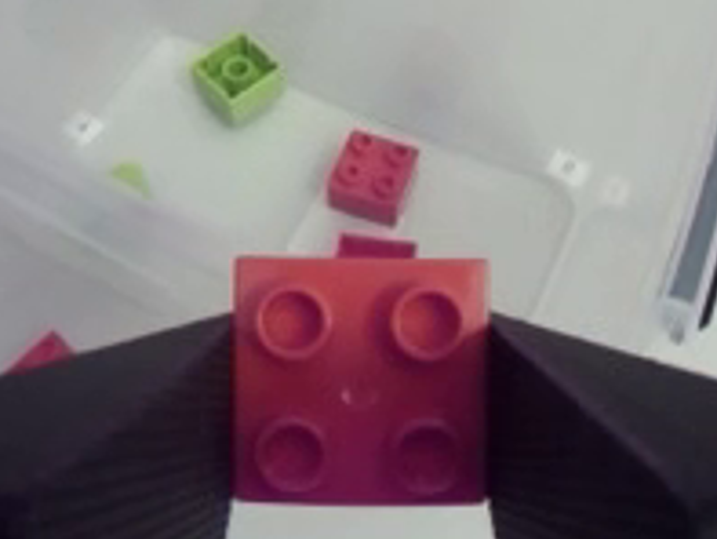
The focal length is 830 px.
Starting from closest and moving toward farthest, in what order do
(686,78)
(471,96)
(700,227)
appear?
(700,227)
(686,78)
(471,96)

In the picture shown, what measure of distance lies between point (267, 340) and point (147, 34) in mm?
341

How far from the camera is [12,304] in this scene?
348 mm

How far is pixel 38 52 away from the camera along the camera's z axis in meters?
0.336

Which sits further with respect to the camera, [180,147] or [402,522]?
[180,147]

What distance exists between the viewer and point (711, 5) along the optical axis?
0.777 ft

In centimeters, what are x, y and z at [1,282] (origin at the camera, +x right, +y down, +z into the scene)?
(-16.1, 1.1, 35.2)

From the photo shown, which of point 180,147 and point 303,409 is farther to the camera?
point 180,147

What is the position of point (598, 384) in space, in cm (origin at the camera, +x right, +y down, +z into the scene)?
(2.1, 1.1, 7.0)

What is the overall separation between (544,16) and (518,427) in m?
0.243

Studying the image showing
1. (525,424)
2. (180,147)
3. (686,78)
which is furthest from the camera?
(180,147)

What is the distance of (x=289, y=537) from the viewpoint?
30.7cm

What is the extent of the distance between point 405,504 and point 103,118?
0.333 m

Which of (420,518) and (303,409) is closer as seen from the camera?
(303,409)

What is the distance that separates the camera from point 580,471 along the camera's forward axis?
2.57 inches

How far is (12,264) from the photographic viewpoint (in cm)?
35.6

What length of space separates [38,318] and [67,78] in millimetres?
112

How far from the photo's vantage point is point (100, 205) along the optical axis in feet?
0.555

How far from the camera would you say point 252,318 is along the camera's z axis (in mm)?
98

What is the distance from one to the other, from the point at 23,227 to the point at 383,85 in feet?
0.587

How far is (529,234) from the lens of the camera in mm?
361

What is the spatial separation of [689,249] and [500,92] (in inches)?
6.83

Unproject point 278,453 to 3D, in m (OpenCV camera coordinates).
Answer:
(-0.010, 0.023, 0.099)
